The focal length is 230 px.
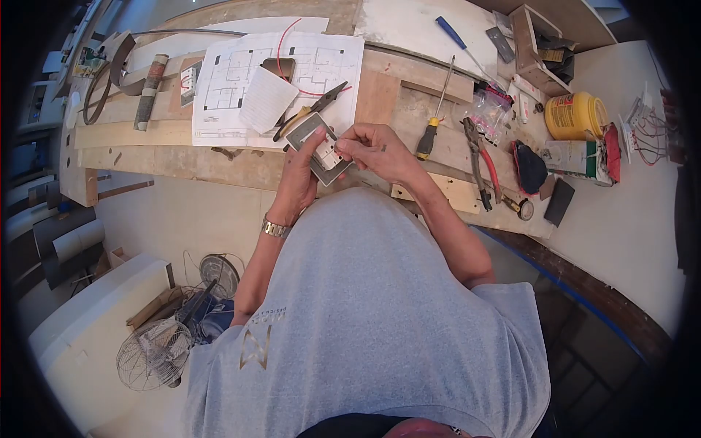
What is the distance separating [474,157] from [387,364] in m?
0.49

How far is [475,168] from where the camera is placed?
475 mm

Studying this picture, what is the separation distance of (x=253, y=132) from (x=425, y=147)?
0.39 meters

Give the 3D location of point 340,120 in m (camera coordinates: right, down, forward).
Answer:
(-0.024, -0.206, 0.446)

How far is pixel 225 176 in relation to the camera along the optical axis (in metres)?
0.56

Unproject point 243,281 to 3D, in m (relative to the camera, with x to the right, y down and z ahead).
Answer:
(-0.202, 0.121, 0.375)

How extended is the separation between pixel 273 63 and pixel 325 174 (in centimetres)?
30.0

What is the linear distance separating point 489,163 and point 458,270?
0.953 feet

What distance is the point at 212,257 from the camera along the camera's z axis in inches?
61.72

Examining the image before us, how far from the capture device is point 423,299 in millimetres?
221

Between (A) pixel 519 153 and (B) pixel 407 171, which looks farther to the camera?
(A) pixel 519 153

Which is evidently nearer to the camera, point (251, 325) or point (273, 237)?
point (251, 325)

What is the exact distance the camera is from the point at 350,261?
0.26 m

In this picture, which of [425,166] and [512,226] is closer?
[425,166]

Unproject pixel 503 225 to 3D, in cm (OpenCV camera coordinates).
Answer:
(46.8, 2.4, 57.8)

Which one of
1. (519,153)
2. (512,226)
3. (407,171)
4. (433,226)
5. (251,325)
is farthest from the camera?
(512,226)

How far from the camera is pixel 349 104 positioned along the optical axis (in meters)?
0.44

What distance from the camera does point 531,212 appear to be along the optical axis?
558 mm

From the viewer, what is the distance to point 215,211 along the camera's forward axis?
1598 millimetres

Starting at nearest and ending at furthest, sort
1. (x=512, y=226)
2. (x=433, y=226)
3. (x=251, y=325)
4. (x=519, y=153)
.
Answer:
(x=251, y=325)
(x=433, y=226)
(x=519, y=153)
(x=512, y=226)

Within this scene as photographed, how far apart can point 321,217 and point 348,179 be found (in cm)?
23.0

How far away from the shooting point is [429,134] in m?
0.45

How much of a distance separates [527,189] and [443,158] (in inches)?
11.32
